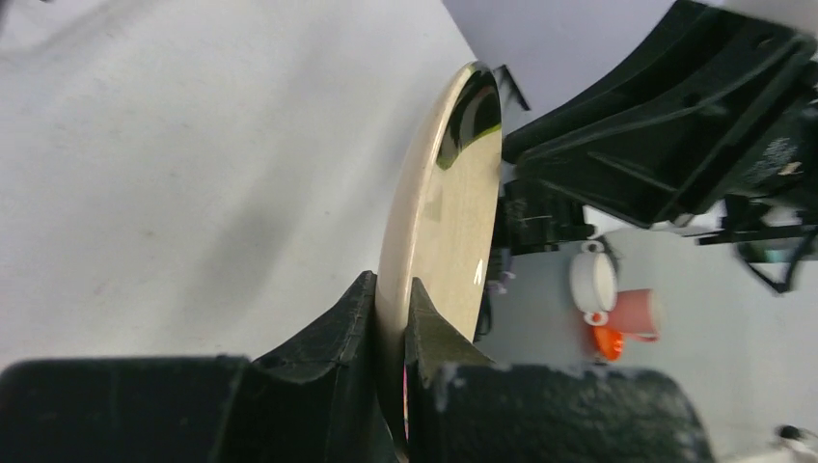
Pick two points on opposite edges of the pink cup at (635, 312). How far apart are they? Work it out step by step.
Physical span: about 9.0 cm
Endpoints: (631, 338), (639, 289)
Apparent span = sqrt((639 - 631)^2 + (338 - 289)^2) = 50 px
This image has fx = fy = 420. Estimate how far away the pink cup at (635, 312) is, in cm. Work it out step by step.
Depth = focal length * physical span / apparent span = 420 * 9.0 / 50 = 75.6 cm
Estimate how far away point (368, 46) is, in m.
0.444
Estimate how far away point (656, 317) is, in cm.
73.7
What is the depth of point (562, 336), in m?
0.705
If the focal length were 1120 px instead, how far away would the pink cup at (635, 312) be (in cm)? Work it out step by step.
Depth = focal length * physical span / apparent span = 1120 * 9.0 / 50 = 201.6 cm
